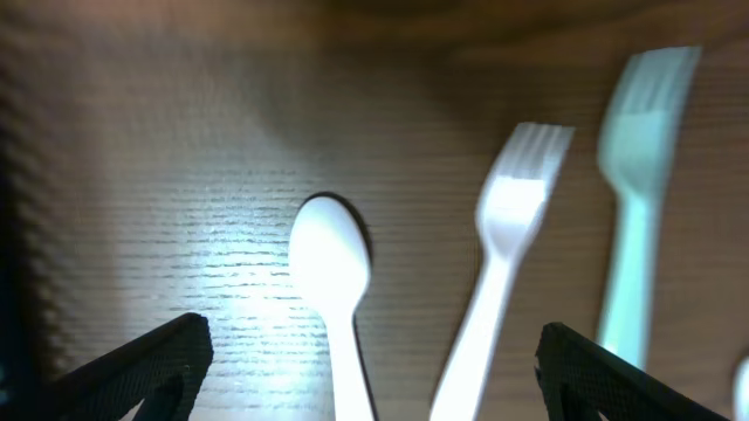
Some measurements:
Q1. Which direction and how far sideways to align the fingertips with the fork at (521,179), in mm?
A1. 62mm to the right to line up with the fork at (521,179).

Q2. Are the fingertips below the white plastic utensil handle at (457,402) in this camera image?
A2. No.

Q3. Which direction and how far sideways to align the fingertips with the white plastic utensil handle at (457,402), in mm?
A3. 43mm to the right to line up with the white plastic utensil handle at (457,402).

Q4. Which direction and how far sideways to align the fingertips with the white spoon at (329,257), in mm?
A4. 18mm to the left to line up with the white spoon at (329,257).

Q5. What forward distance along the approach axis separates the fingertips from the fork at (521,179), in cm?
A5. 7.8cm ahead.

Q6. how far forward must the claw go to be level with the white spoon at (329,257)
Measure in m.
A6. Looks like 0.066m.

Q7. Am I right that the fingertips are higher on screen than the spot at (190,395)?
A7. Yes.

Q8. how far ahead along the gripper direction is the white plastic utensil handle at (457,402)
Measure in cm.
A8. Looks like 6.2cm.

